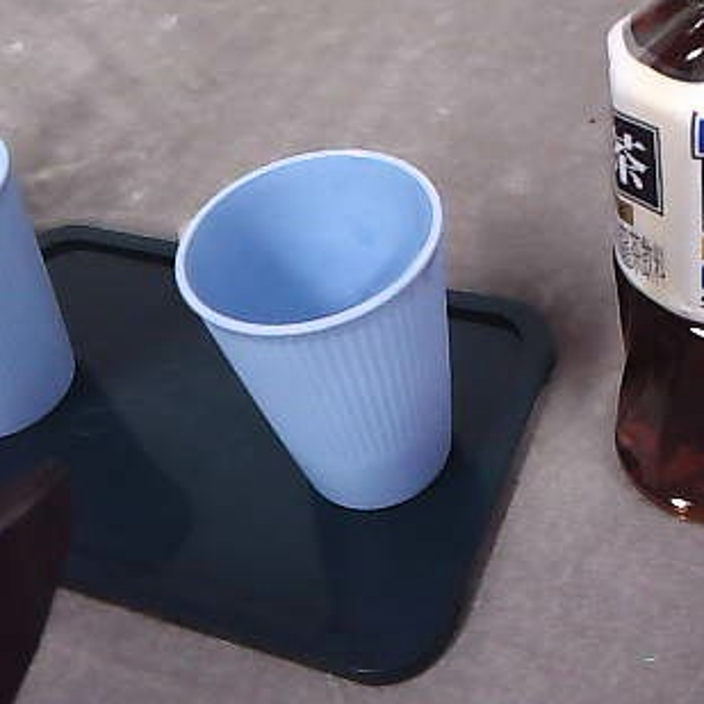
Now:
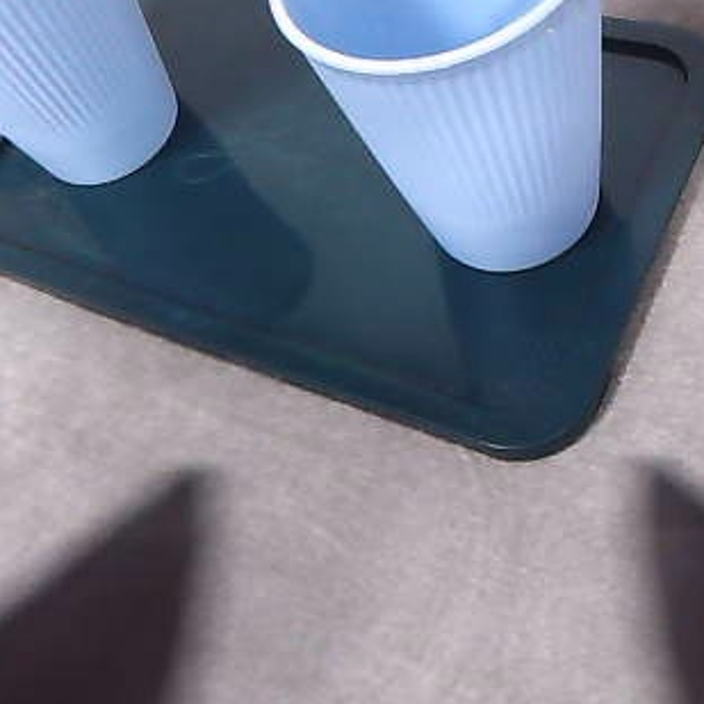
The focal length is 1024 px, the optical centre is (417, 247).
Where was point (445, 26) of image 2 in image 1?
[320, 298]
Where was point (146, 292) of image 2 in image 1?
hidden
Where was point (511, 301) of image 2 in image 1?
[375, 537]
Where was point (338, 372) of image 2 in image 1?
[218, 608]
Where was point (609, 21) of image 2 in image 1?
[457, 294]
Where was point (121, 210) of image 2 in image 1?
[13, 463]
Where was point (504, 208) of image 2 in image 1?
[369, 450]
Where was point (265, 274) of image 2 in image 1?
[152, 518]
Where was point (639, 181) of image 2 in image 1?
[484, 428]
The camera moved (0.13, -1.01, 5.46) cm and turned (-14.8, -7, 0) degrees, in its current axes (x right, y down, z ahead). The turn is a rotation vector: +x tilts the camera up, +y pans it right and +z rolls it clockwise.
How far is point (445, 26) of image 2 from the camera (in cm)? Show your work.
In image 1: (320, 298)
Lens distortion: small
Corrected for the turn = (320, 298) rotated by (14.8, 7, 0) degrees = (445, 30)
Parallax in y = 30 - 26 = 4 px, too small to triangulate
Estimated depth ≈ 31.0 cm
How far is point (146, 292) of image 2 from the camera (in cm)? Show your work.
In image 1: hidden, so can't triangulate
Estimated depth ≈ 34.6 cm
